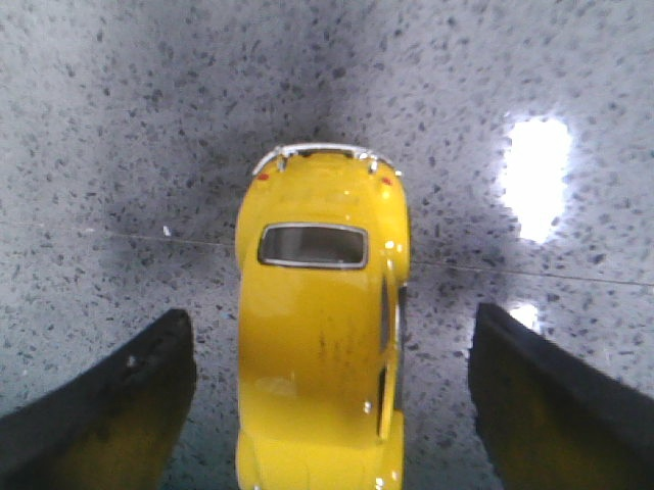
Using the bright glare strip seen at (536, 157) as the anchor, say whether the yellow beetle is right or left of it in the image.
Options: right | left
left
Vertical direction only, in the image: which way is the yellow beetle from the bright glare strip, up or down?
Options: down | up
down
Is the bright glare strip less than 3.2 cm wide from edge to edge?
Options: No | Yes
Yes
